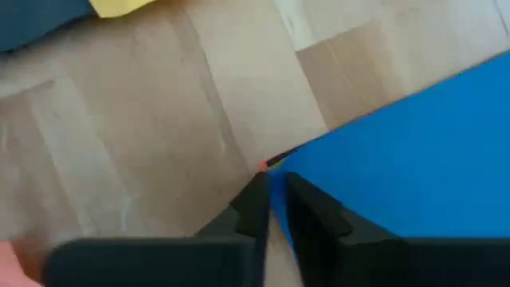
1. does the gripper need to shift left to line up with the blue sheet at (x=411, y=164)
No.
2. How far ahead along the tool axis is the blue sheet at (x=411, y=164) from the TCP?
1.3 cm forward.
